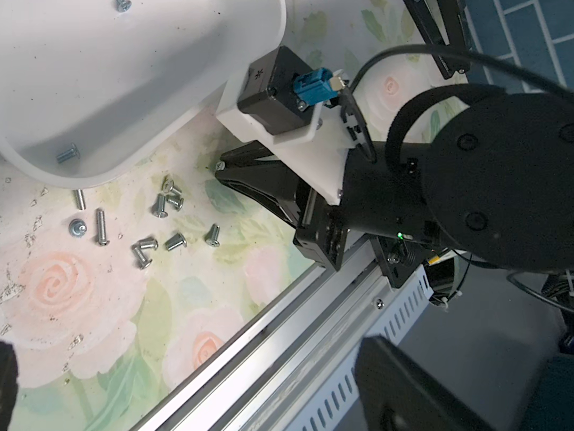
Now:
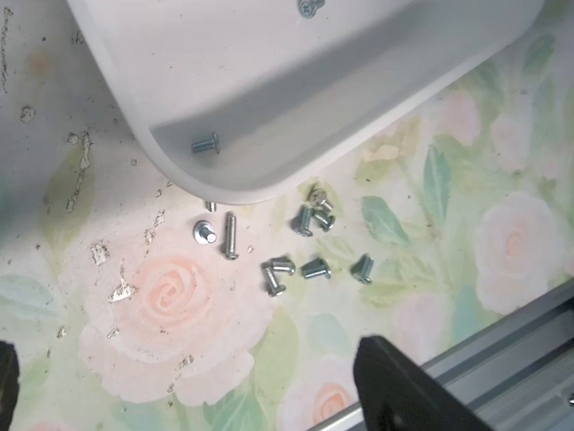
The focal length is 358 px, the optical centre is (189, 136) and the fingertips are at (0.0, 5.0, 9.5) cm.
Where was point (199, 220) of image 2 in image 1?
[73, 219]
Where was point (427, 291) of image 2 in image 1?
[265, 244]
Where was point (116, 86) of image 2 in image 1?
out of view
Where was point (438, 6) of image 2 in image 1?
[233, 35]
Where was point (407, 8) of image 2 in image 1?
[213, 38]
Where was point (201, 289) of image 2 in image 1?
[82, 276]
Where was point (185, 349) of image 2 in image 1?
[74, 330]
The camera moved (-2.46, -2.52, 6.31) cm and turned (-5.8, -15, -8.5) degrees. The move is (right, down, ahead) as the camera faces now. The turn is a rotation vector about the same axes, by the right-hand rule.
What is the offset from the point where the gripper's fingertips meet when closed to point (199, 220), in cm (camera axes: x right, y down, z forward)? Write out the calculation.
In image 1: (73, 219)
Lens distortion: small
Without the rotation = (73, 219) rotated by (5.8, 15, 8.5) degrees = (164, 168)
Disparity in y = 168 - 220 = -52 px
Pixels from centre = 168 - 136 = 32 px
Depth = (focal length · move down - pixels from centre · move ahead) / disparity = (358 · (-2.52) - 32 · 6.31) / (-52) = (-902.16 - 201.92) / (-52) = -1104.08 / (-52) = 21.2 cm
Right of the camera ≈ 0.6 cm
Down from the camera ≈ 4.7 cm
Offset = (right, down, depth) - fingertips = (0.6, 4.7, 21.2) - (0.0, 5.0, 9.5) = (0.6, -0.3, 11.7) cm
Between the fingers? no
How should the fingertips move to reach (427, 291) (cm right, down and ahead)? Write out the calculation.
In image 1: (265, 244)
Lens distortion: small
Without the rotation = (265, 244) rotated by (5.8, 15, 8.5) degrees = (351, 231)
Disparity in x = 351 - 427 = -76 px
Pixels from centre = 351 - 189 = 162 px
Depth = (focal length · move right - pixels from centre · move ahead) / disparity = (358 · (-2.46) - 162 · 6.31) / (-76) = (-880.68 - 1022.22) / (-76) = -1902.9 / (-76) = 25.0 cm
Right of the camera ≈ 16.7 cm
Down from the camera ≈ 10.1 cm
Offset = (right, down, depth) - fingertips = (16.7, 10.1, 25.0) - (0.0, 5.0, 9.5) = (16.7, 5.1, 15.5) cm
Between the fingers? no
